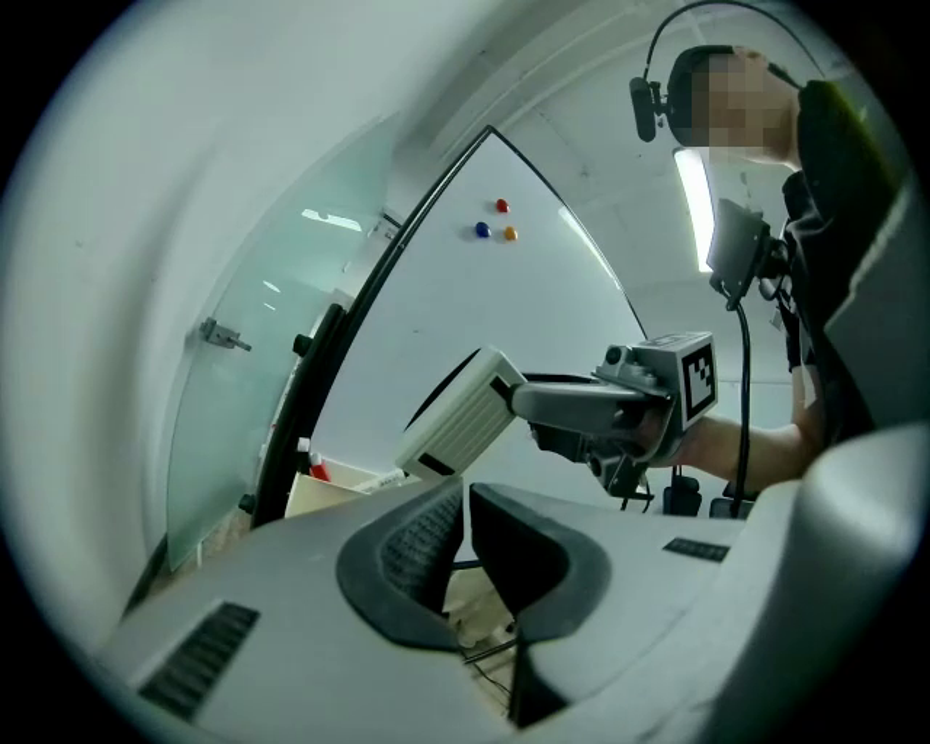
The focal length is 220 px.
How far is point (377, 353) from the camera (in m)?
0.25
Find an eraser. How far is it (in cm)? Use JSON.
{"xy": [462, 410], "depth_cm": 14.9}
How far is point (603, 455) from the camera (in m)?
0.17
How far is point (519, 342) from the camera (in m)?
0.38
